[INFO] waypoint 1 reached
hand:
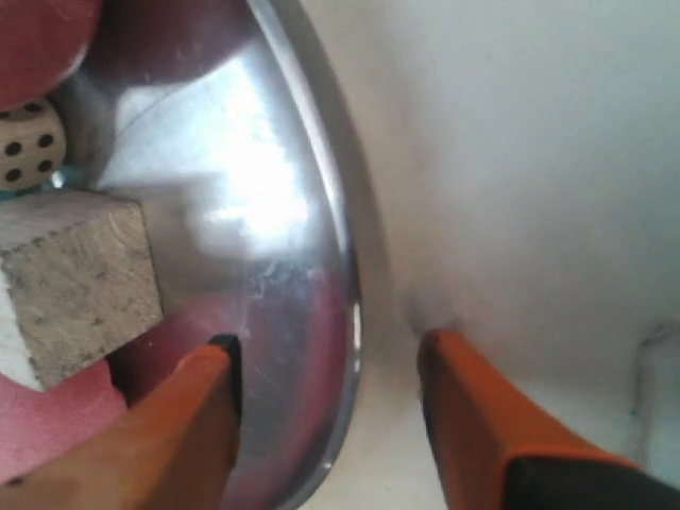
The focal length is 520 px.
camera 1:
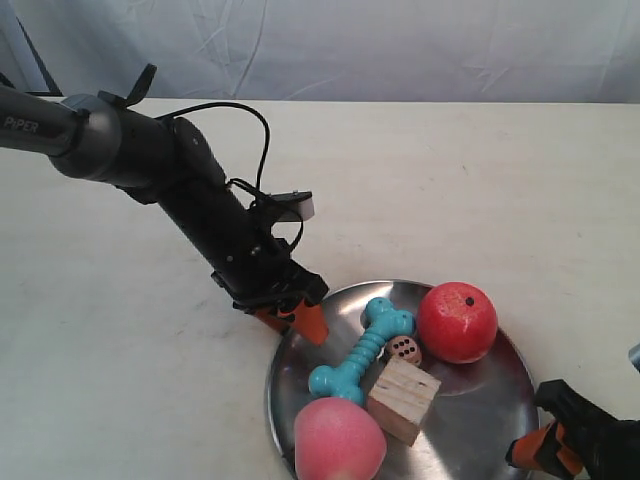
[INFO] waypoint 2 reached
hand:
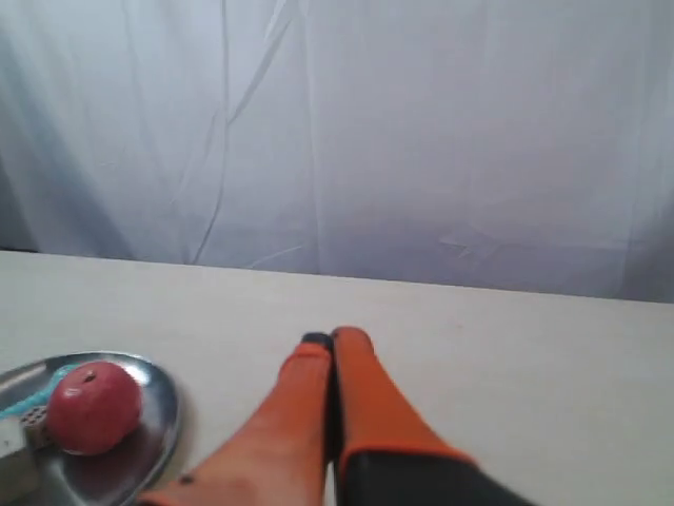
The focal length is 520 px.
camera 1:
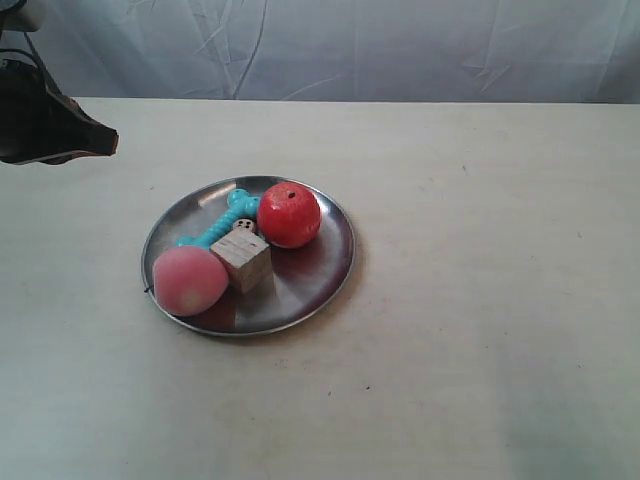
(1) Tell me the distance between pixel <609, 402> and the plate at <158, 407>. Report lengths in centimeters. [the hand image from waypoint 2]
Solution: 44.5
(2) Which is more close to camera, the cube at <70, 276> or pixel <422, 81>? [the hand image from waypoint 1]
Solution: pixel <422, 81>
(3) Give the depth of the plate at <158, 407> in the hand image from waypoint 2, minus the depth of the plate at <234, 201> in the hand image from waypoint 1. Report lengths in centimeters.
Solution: 36.7
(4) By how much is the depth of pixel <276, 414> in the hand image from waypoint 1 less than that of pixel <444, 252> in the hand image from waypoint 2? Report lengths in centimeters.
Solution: 65.2
